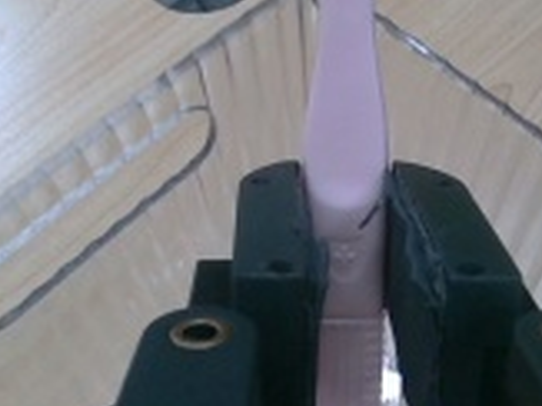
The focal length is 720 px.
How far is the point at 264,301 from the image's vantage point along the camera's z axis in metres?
0.081

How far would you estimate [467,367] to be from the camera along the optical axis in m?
0.081

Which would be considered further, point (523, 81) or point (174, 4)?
point (174, 4)

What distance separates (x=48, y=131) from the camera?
0.870ft

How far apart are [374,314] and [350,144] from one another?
24 mm

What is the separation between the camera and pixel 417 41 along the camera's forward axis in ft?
0.887

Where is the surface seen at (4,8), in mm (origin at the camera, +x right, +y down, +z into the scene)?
(-109, -80, 304)

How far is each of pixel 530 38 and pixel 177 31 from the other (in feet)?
0.449

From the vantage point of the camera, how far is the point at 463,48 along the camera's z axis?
0.275 meters

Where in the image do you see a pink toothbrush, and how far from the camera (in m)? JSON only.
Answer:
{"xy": [344, 38], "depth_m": 0.111}

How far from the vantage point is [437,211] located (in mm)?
95

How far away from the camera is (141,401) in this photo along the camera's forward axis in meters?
0.066

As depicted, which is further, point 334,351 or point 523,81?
point 523,81

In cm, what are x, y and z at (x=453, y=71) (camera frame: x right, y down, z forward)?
(6.6, -4.7, 26.1)

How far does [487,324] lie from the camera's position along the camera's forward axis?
3.13 inches

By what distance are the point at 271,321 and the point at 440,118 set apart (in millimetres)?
167

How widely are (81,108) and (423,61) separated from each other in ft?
0.414
